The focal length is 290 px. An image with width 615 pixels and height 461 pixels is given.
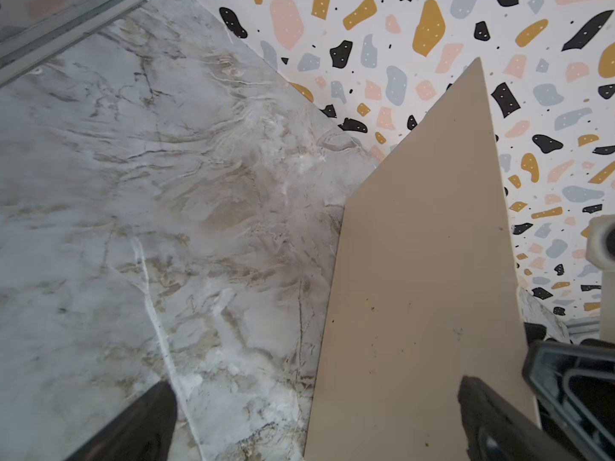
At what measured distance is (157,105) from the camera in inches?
13.11

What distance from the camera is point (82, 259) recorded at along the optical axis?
0.802 ft

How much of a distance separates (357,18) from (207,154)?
0.285m

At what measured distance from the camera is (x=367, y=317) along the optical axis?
10.33 inches

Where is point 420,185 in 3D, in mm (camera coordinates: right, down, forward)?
(100, -37, 248)

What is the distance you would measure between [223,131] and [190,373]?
0.261 metres

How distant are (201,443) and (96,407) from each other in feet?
0.275

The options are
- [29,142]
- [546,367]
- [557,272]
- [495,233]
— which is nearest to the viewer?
[546,367]

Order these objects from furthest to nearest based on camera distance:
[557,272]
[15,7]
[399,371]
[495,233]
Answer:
[557,272] → [15,7] → [399,371] → [495,233]

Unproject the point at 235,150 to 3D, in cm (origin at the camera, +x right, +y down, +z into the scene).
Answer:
(-9.0, -9.4, 36.8)

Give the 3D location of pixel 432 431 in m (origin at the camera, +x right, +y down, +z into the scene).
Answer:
(0.072, 0.108, 0.160)

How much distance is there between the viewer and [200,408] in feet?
0.811

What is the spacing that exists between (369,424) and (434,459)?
65mm

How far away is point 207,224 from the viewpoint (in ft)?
1.024

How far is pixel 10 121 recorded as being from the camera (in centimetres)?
25.5

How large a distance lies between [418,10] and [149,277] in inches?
17.72

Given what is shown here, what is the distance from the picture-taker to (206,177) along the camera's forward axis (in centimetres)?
33.3

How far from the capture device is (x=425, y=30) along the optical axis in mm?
398

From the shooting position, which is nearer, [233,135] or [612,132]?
[233,135]

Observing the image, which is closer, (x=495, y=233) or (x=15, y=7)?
(x=495, y=233)

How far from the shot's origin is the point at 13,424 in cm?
19.3

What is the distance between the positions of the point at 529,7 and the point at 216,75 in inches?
16.17

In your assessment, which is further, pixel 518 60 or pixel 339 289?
pixel 518 60
